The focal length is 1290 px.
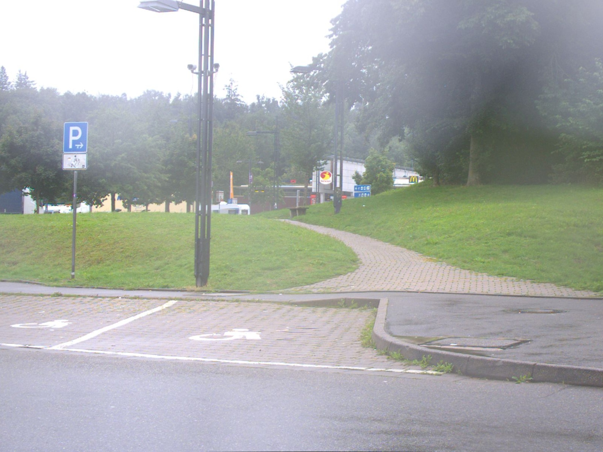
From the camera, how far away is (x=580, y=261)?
87.5ft

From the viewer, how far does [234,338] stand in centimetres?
1580

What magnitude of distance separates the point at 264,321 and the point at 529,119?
30.7 metres

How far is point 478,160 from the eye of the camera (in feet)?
153

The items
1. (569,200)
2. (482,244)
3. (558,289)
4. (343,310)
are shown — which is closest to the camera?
(343,310)

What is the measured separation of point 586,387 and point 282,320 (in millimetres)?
7407

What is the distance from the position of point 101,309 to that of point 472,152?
3213cm

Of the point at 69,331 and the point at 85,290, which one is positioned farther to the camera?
the point at 85,290

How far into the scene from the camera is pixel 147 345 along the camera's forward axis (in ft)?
49.0

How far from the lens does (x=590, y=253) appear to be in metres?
27.4

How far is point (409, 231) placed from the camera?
3517cm

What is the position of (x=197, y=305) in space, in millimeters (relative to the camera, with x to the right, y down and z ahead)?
(-1632, 1234, 20220)

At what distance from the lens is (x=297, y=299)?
65.4 ft

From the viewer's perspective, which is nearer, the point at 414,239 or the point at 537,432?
the point at 537,432

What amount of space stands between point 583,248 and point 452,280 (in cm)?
619

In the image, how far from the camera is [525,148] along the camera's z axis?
1956 inches

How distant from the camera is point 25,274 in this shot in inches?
1075

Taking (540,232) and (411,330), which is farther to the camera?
(540,232)

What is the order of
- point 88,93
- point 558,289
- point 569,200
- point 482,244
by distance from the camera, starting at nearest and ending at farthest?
point 558,289 → point 88,93 → point 482,244 → point 569,200

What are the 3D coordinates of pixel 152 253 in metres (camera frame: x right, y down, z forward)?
(-3.20, 0.59, 27.71)

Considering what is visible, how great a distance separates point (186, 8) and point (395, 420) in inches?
551

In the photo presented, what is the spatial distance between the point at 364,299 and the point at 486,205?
1900cm

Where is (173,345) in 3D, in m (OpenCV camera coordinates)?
(-1.48, 1.38, 15.03)
